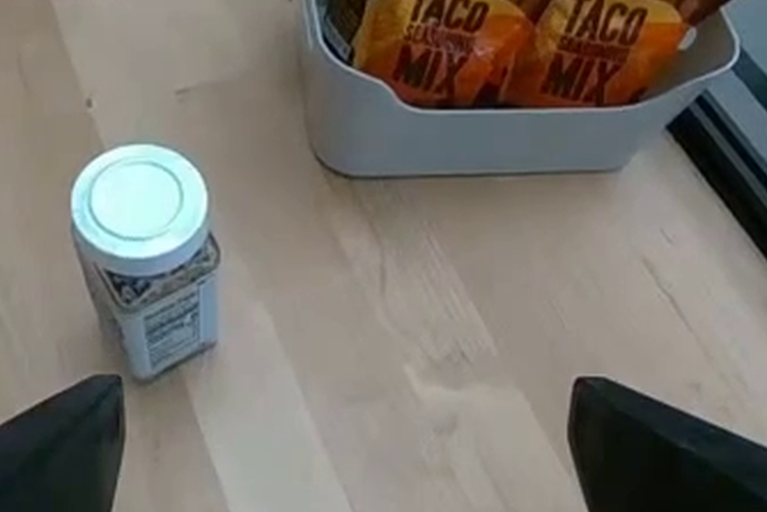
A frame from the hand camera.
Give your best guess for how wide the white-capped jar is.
4.6 cm
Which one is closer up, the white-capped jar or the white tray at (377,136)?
The white-capped jar
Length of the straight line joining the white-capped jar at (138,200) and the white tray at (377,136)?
14.4 cm
